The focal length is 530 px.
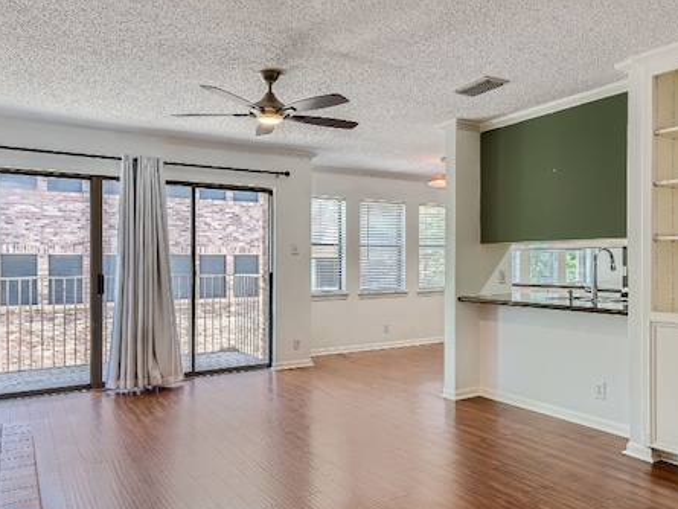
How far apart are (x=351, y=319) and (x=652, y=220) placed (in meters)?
4.71

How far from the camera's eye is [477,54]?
11.2 feet

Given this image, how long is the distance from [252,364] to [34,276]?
2551mm

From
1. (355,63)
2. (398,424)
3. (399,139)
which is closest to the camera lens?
(355,63)

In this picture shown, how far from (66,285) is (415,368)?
13.3 ft

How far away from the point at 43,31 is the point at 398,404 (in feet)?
12.8

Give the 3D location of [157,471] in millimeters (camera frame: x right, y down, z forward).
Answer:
(-1124, 1347, 3276)

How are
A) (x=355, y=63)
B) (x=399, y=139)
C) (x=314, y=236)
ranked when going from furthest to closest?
1. (x=314, y=236)
2. (x=399, y=139)
3. (x=355, y=63)

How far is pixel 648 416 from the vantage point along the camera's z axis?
3442 millimetres

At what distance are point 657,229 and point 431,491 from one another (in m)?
2.21

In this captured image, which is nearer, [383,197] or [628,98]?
[628,98]

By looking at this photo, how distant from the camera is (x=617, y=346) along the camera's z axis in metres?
4.06

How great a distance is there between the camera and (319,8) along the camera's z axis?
9.10 ft

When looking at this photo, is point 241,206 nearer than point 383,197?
Yes

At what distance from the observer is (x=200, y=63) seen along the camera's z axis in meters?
3.54

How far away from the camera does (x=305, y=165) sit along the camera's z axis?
261 inches

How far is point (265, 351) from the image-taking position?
659cm

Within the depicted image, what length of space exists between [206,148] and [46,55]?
2.57 meters

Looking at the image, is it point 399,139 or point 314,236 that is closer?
point 399,139

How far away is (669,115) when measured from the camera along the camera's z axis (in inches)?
140

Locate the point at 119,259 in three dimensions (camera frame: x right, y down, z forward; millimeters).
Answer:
(-2195, 55, 5310)

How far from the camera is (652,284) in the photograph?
3.49m

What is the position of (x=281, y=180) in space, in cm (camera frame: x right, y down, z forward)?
(-70, -89, 644)
